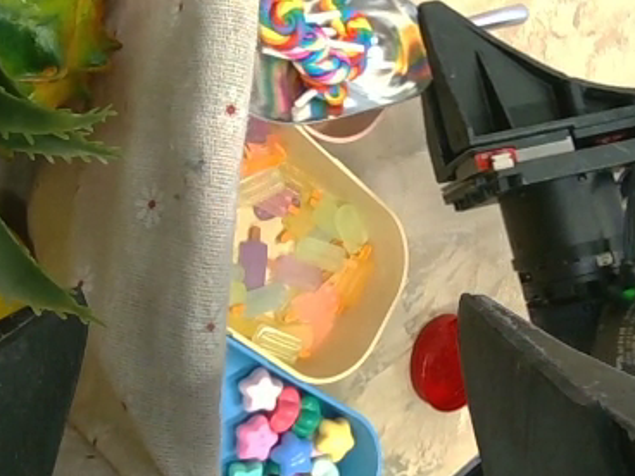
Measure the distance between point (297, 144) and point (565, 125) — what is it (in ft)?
0.416

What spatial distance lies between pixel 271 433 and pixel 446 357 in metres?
0.146

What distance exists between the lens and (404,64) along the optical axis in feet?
1.055

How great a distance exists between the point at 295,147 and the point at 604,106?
0.152 m

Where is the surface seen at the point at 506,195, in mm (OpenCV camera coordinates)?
(91, -21, 326)

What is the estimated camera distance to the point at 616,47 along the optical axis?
554 millimetres

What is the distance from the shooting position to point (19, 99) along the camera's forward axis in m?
0.098

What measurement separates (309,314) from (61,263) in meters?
0.197

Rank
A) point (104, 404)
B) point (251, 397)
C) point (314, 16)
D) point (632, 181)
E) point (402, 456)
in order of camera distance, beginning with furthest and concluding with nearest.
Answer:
point (402, 456) > point (251, 397) > point (632, 181) > point (314, 16) > point (104, 404)

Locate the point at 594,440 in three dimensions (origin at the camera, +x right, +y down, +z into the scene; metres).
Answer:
(0.034, 0.024, 0.083)

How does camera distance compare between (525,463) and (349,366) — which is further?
(349,366)

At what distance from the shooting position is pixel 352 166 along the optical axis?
39.4 centimetres

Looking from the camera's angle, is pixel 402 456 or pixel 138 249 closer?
pixel 138 249

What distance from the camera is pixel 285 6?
285 mm

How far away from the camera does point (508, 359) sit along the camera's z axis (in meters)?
0.115

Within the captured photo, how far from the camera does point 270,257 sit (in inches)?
14.23

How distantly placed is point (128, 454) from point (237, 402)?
0.681 ft

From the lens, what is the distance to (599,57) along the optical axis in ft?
1.777

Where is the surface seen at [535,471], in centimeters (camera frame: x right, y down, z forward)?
(3.3, 3.5, 10.3)

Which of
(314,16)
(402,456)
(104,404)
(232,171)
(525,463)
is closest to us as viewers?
(525,463)

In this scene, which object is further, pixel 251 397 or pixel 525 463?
pixel 251 397

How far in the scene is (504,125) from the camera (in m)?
0.315

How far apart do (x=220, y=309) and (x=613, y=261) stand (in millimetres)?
223
